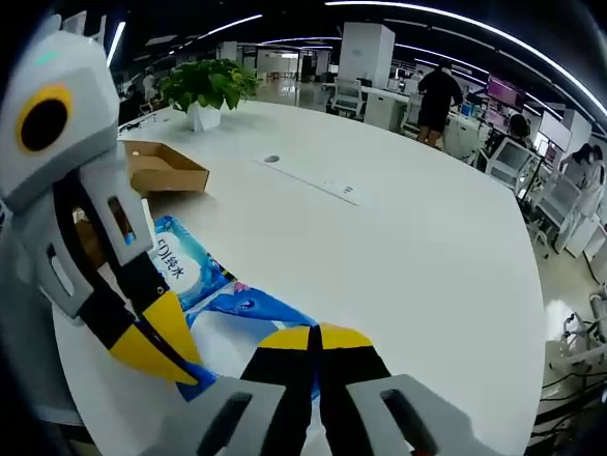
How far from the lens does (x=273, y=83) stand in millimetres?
5227

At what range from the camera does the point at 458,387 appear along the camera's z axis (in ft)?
0.48

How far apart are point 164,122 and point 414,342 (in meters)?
1.36

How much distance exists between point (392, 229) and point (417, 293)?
0.12 metres

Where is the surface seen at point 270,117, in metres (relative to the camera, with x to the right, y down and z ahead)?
(-0.146, -0.477, 0.855)

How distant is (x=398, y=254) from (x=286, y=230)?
171 mm

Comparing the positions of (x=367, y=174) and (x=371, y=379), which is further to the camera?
(x=367, y=174)

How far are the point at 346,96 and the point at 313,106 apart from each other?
169.4cm

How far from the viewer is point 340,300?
242mm

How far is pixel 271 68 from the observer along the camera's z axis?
5.20m

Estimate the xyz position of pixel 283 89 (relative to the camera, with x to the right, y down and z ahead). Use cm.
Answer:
(-59.9, -377.8, 509.6)

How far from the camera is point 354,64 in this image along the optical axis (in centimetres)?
407.6

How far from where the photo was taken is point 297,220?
349 mm

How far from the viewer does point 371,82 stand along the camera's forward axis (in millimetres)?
4109

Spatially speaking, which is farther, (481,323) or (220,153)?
(220,153)

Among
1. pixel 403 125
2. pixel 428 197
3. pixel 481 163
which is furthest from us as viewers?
pixel 403 125

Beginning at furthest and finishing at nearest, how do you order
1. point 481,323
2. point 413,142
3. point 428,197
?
1. point 413,142
2. point 428,197
3. point 481,323

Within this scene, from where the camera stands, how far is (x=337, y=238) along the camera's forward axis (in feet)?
1.05

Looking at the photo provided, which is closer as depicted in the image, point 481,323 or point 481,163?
point 481,323

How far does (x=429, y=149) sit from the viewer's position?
709mm

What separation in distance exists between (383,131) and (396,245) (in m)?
0.69

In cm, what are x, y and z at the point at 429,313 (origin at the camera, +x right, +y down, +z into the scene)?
(15.5, 10.7, 22.4)

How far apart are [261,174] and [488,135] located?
3.33 metres
